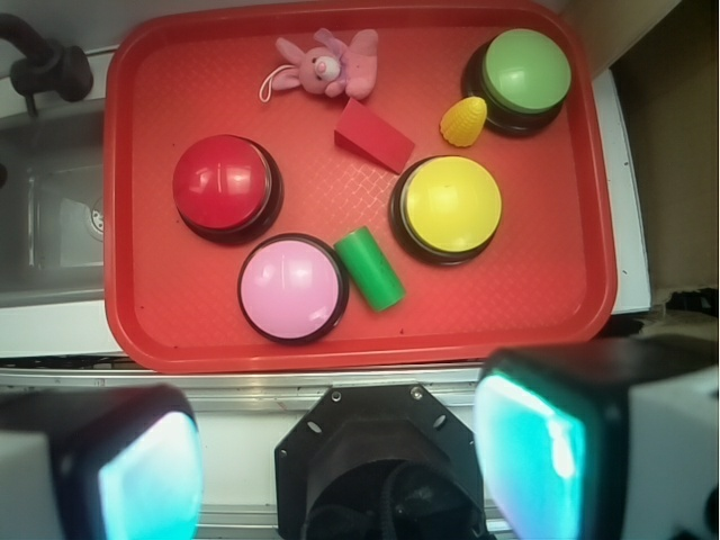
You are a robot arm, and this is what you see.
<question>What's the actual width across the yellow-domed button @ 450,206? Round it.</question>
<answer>7 cm</answer>
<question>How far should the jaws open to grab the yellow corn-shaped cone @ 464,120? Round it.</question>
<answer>4 cm</answer>
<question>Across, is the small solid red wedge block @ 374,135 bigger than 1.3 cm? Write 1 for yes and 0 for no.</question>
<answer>1</answer>
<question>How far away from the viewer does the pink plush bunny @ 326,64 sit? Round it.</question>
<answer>28 cm</answer>
